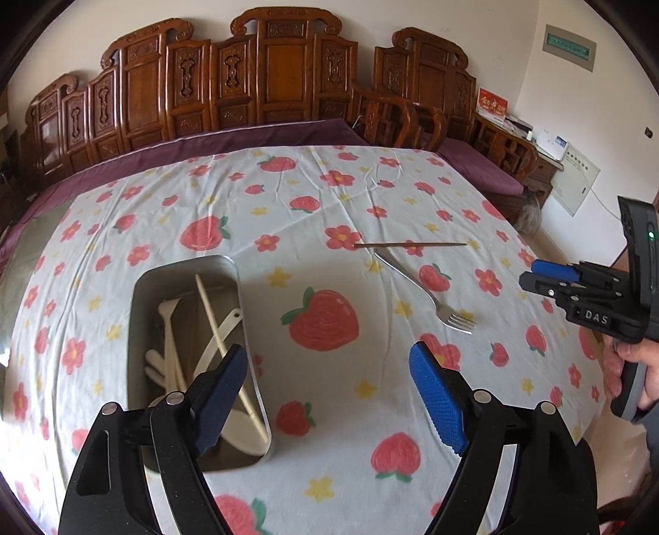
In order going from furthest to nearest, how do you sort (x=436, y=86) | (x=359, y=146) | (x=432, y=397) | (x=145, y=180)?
1. (x=436, y=86)
2. (x=359, y=146)
3. (x=145, y=180)
4. (x=432, y=397)

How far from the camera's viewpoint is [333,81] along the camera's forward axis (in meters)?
0.952

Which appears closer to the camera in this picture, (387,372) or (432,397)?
(432,397)

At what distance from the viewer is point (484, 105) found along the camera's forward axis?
3.686 ft

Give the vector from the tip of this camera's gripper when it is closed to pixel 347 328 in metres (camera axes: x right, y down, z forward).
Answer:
(0.021, 0.019, 0.147)

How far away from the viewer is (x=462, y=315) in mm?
302

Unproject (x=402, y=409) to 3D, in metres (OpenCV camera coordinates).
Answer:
(0.073, 0.130, 0.224)

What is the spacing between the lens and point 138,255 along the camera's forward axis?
31.0 cm

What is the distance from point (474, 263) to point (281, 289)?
12.17 inches

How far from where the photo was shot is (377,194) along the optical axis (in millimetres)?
460

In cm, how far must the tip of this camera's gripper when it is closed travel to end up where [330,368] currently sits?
12.8

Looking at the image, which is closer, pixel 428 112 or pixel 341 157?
pixel 341 157

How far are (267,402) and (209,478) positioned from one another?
0.331ft

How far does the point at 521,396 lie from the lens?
0.758 ft

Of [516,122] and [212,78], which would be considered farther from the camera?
[516,122]

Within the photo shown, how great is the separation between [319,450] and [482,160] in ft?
4.549

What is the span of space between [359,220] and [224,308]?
0.249 m

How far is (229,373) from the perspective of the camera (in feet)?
0.308

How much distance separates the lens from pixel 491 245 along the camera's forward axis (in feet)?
1.348

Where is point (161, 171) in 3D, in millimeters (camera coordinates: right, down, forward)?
(-404, -263, 472)

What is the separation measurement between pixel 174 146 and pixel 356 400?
114.1cm

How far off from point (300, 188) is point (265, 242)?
0.156m

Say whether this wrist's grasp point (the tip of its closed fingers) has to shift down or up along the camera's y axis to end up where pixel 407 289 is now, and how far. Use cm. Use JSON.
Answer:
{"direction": "up", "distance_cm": 2.2}

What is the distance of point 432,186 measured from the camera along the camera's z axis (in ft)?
1.710

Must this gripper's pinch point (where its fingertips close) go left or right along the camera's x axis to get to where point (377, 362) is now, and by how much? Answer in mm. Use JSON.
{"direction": "right", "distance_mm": 51}

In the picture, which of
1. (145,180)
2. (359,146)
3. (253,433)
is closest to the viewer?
(253,433)

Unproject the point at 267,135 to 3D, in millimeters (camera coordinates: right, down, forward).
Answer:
(-250, -593, 894)
